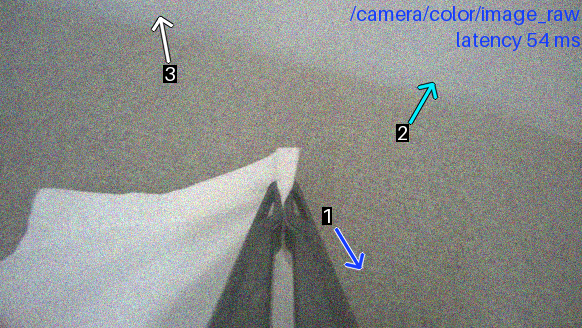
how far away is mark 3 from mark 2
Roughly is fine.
about 16 inches
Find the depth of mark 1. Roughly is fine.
about 4 inches
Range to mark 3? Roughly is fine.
about 13 inches
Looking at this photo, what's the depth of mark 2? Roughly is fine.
about 12 inches
